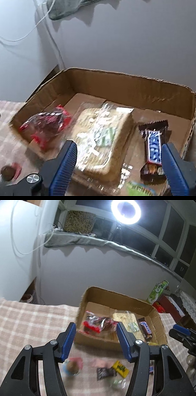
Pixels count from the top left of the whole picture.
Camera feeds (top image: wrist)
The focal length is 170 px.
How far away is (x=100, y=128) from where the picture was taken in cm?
23.2

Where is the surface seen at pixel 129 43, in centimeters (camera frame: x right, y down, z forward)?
(12.3, -21.9, 66.5)

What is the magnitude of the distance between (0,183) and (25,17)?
0.64 m

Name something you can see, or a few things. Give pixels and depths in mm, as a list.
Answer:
- small green packet (140, 193): 155 mm
- shallow cardboard box (116, 80): 292 mm
- red snack packet (45, 126): 249 mm

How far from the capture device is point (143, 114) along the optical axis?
0.910 ft

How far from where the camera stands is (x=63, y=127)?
0.25 m

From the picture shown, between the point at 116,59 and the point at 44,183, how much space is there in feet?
2.30

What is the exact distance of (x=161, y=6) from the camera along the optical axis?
0.53m

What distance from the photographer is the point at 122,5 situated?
1.884ft

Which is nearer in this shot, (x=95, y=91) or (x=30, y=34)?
(x=95, y=91)

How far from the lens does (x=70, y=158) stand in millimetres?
104

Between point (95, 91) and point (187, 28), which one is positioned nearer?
point (95, 91)

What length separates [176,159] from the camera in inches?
3.48

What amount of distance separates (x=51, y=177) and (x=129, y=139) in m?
0.18

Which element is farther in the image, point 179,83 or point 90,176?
point 179,83

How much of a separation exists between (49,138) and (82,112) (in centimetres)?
6.8

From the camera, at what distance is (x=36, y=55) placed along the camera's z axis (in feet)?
2.39

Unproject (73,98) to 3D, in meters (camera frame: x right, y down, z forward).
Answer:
(-0.053, 0.000, 0.368)
